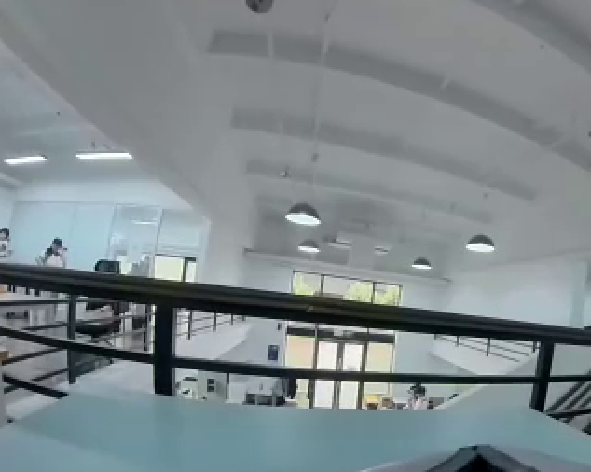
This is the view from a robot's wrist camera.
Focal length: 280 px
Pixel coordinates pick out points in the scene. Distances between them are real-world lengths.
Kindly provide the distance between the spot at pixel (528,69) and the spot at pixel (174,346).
3.95 m

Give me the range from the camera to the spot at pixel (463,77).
2.95 m

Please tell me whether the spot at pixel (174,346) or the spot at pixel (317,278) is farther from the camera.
The spot at pixel (317,278)

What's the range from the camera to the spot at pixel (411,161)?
4.54 m

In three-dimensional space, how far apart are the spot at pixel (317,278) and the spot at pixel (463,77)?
4.77 m

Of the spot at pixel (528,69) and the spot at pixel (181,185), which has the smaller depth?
The spot at pixel (528,69)

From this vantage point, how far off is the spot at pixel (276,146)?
5.34 m

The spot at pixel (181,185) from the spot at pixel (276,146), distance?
1.87 m

